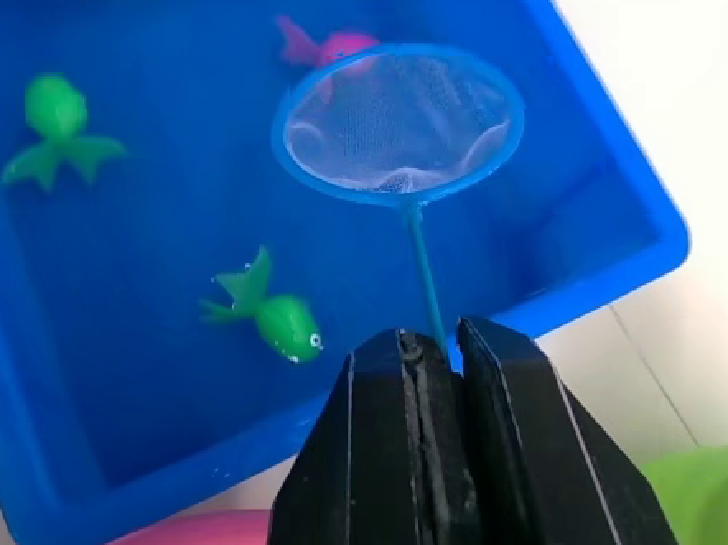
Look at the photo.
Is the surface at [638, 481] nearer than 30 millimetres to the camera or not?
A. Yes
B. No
B
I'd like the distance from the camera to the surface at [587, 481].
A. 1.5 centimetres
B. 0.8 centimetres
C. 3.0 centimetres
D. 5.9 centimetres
D
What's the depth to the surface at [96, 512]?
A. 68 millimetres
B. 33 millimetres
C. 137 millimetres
C
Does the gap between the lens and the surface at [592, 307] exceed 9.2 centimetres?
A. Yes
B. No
A
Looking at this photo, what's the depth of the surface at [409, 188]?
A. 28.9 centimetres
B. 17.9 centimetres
B
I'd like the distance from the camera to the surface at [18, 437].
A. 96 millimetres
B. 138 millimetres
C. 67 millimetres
B
